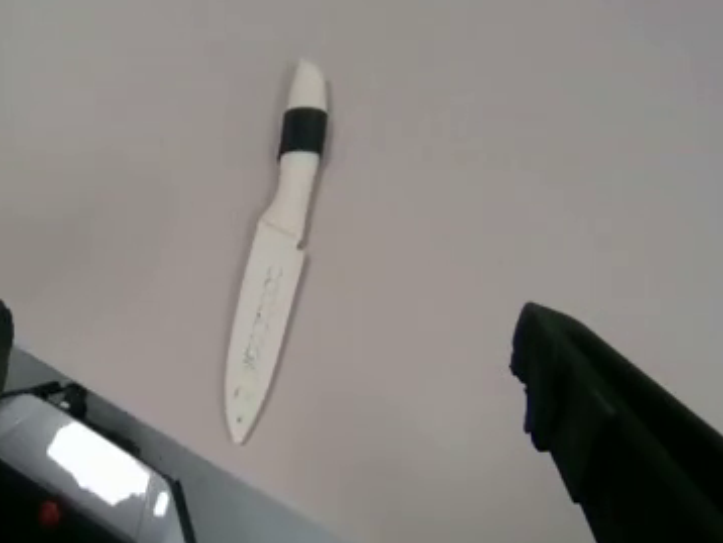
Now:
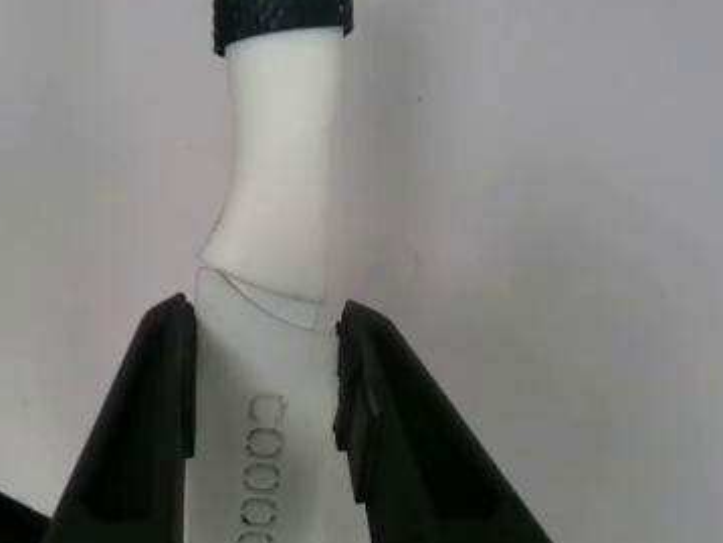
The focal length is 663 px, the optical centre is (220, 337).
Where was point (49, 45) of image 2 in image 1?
[66, 65]
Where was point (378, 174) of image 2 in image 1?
[257, 142]
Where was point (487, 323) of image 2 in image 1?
[325, 235]
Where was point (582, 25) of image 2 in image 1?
[386, 62]
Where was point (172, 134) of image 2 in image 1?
[133, 115]
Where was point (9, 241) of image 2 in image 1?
[28, 173]
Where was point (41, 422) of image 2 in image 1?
[34, 285]
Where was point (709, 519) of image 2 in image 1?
[480, 376]
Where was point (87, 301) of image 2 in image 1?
[72, 211]
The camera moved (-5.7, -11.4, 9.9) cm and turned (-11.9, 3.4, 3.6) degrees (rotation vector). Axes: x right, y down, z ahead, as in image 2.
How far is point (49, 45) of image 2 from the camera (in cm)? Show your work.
Same point in image 1: (66, 65)
Lens distortion: small
Without the rotation = (66, 65) rotated by (11.9, -3.4, -3.6) degrees = (-21, -107)
Parallax in y = -107 - 45 = -152 px
Pixels from centre = -107 - 337 = -444 px
Depth = (focal length × move down - pixels from centre × move ahead) / parallax = (663 × (-11.4) - (-444) × 9.9) / (-152) = (-7558.2 - (-4395.6)) / (-152) = -3162.6 / (-152) = 20.8 cm
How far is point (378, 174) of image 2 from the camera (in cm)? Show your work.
Same point in image 1: (257, 142)
Lens distortion: small
Without the rotation = (257, 142) rotated by (11.9, -3.4, -3.6) degrees = (201, -20)
Parallax in y = -20 - 174 = -194 px
Pixels from centre = -20 - 337 = -357 px
Depth = (focal length × move down - pixels from centre × move ahead) / parallax = (663 × (-11.4) - (-357) × 9.9) / (-194) = (-7558.2 - (-3534.3)) / (-194) = -4023.9 / (-194) = 20.7 cm
